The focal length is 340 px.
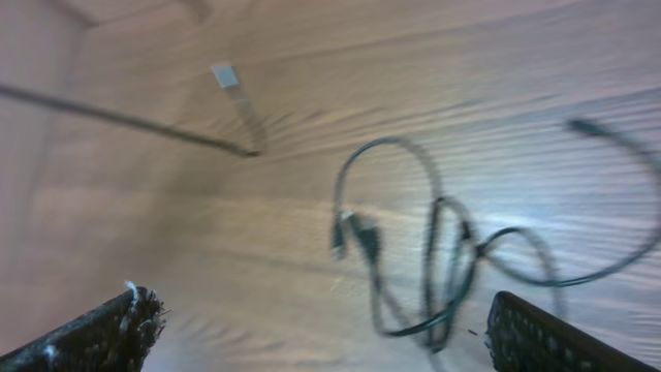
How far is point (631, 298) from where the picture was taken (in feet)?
0.866

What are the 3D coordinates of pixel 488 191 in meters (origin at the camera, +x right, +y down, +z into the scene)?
(0.157, 0.007, 0.327)

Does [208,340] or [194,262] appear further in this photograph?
[194,262]

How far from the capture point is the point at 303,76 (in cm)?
46.0

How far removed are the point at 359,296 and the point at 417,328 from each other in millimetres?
65

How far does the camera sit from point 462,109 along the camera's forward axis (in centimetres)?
35.7

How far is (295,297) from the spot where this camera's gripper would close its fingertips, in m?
0.309

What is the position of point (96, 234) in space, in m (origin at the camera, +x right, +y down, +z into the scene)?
(-0.397, 0.085, 0.571)

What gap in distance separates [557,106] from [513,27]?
0.102m

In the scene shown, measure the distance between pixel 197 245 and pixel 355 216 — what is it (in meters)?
0.236

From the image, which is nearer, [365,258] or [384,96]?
[365,258]

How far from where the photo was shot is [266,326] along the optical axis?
39.3 centimetres

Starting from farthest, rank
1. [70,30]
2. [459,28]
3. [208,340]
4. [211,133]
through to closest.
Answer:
1. [70,30]
2. [211,133]
3. [208,340]
4. [459,28]

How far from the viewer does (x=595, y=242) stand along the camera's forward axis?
11.09 inches

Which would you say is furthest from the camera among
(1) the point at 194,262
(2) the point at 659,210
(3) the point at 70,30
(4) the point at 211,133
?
(3) the point at 70,30

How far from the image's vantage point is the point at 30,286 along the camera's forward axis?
618 millimetres

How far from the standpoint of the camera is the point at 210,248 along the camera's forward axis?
457 millimetres

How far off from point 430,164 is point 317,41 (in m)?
0.241

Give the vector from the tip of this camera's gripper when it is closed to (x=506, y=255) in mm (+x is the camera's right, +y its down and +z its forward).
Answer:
(165, 31, 212)

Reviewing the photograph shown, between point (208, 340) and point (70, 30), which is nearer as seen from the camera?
point (208, 340)

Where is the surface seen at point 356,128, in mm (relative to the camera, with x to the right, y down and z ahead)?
(35, -67, 405)

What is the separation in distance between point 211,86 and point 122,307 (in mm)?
512

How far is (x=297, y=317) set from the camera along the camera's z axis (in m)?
0.379

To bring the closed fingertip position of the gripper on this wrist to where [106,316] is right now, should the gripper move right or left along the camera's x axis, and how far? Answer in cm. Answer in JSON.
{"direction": "left", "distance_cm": 5.0}

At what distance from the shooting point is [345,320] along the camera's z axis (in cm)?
35.6

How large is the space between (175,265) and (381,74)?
383mm

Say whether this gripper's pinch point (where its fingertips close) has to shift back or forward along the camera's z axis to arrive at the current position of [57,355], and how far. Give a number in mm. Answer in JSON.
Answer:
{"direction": "back", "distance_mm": 33}
